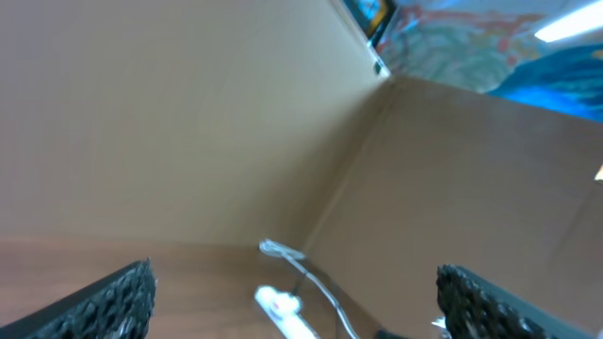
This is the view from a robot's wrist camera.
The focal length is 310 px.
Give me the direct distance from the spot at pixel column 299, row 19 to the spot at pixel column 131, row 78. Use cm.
40.8 cm
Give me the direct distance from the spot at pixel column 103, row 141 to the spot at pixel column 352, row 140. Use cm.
79.1 cm
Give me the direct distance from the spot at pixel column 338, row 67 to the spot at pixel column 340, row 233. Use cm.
58.3 cm
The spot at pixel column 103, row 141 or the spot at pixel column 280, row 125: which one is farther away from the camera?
the spot at pixel column 280, row 125
